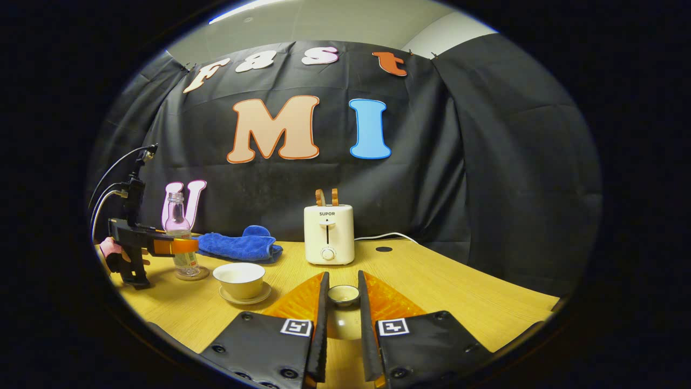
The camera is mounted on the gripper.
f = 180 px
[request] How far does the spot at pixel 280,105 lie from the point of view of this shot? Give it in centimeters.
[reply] Estimated at 59.7 cm.
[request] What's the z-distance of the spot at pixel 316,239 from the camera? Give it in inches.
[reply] It's roughly 16.2 in from the lens.
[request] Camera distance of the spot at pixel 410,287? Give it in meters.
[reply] About 0.267 m from the camera.
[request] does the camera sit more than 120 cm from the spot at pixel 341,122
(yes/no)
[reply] No
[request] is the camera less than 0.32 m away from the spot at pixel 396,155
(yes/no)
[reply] No
